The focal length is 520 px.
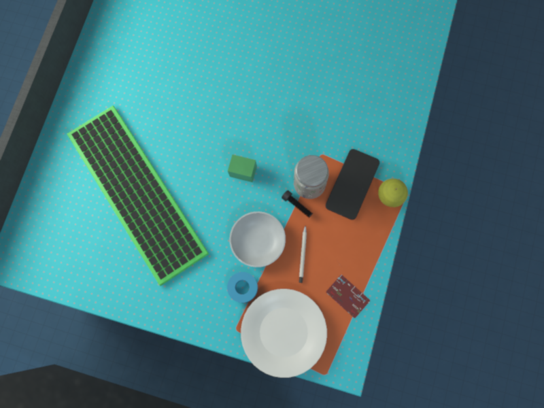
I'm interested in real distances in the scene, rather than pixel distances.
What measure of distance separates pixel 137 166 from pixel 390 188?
584mm

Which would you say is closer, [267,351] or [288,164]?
[267,351]

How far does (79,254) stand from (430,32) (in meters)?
0.999

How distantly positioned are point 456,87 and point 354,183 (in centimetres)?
95.3

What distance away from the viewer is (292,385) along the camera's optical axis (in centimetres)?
171.0

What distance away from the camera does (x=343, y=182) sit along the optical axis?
3.919ft

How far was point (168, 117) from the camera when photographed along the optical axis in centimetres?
125.1

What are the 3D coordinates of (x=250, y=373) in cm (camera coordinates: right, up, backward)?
(-7.1, -56.6, -172.2)

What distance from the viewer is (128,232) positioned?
1.180m

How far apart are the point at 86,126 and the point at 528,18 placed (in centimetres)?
167.6

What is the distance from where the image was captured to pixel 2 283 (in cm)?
117.9

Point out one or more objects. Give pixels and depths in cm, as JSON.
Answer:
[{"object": "bowl", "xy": [257, 239], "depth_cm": 117.7}, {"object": "plate", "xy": [283, 333], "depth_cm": 113.2}, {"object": "bolt", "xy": [296, 203], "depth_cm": 117.7}]

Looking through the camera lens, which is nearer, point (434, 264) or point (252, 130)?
point (252, 130)

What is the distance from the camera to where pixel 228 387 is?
1.715m

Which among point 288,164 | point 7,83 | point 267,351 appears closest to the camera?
point 267,351

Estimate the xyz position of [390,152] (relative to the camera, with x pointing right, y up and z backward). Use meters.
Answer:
(0.279, 0.121, -1.215)

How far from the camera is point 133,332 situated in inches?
69.38

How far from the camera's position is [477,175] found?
6.037 ft
